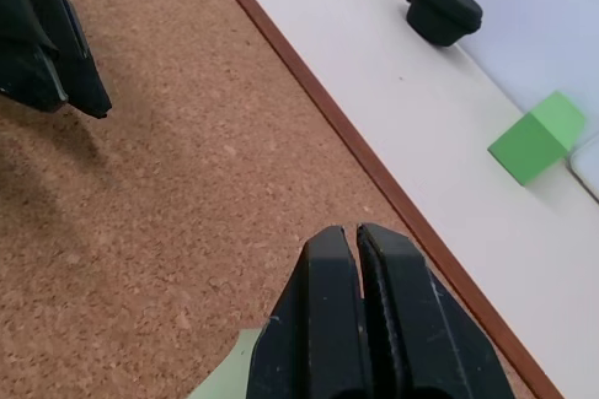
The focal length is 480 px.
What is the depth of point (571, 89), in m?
0.525
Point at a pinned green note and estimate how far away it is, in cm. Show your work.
Location: (547, 130)
Edges: (521, 117), (559, 159)
Size in pixels = √((559 − 521)² + (159 − 117)²) = 57 px
Physical size ≈ 4.5 cm
Distance = focal length × physical size ÷ size in pixels = 480 × 4.5 ÷ 57 = 37.9 cm
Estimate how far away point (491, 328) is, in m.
0.230
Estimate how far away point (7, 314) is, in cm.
11.5
